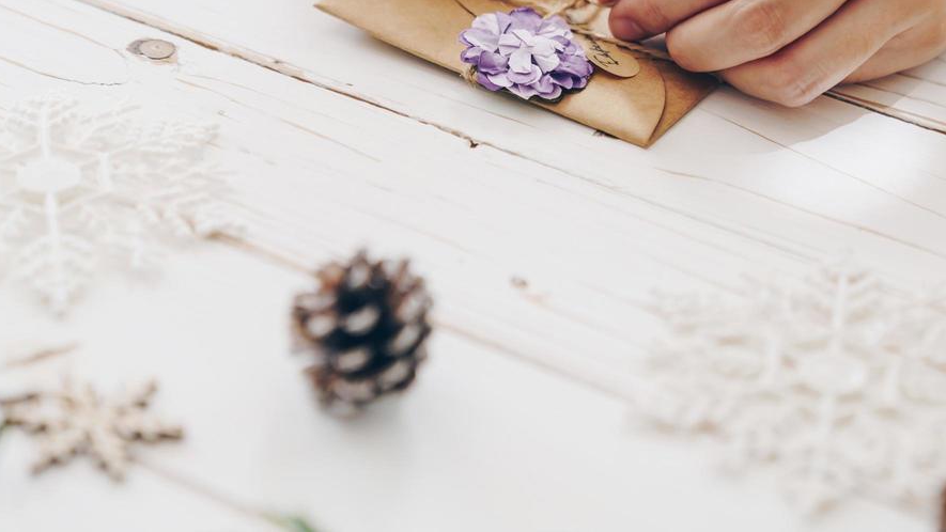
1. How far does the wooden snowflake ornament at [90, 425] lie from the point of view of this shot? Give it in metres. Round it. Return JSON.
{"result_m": 0.48}
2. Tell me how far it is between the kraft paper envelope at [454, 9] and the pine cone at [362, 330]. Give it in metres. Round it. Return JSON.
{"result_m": 0.16}
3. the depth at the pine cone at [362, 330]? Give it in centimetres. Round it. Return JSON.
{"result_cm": 49}
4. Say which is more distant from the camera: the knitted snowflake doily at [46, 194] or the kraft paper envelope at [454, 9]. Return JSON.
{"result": "kraft paper envelope"}
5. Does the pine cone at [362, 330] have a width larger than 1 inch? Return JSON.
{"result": true}
